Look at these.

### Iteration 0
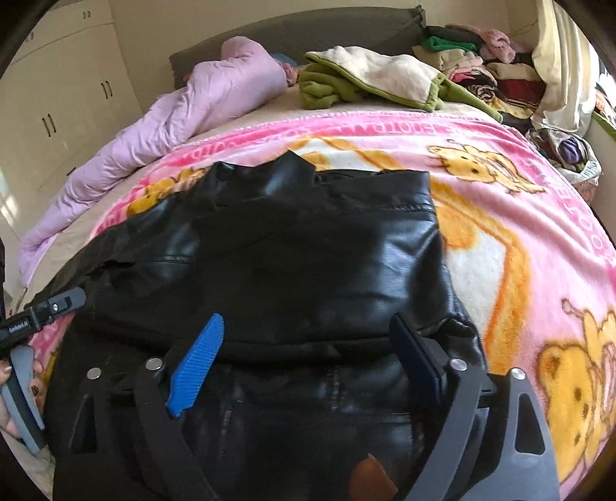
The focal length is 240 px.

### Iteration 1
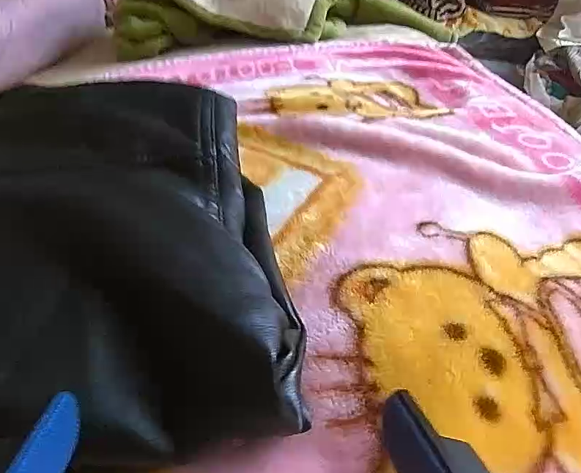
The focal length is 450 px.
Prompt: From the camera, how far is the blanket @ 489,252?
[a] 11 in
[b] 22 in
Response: a

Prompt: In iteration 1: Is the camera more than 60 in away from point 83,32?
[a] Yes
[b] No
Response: b

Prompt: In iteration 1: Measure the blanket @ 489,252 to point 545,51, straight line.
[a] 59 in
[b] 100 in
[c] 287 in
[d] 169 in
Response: a

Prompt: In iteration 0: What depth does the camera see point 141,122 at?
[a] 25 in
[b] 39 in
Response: a

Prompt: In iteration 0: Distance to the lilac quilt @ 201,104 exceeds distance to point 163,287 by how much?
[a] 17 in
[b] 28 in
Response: a

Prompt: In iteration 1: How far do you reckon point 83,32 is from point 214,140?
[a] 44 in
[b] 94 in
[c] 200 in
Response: a

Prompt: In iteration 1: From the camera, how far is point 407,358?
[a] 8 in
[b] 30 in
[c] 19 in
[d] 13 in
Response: a

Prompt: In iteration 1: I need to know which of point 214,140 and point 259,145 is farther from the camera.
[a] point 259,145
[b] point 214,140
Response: a

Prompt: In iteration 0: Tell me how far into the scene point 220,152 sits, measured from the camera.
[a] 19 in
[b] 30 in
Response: a

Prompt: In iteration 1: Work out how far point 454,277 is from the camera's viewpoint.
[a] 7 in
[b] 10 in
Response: b

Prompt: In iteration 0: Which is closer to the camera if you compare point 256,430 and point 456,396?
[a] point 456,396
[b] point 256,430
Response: a

